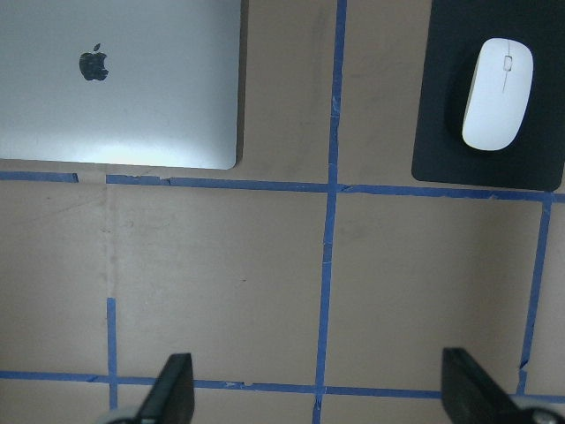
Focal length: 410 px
depth of the silver-grey notebook (cm)	43
the white mouse physical width (cm)	6
physical length of the white mouse (cm)	11
the white mouse depth from viewpoint (cm)	41
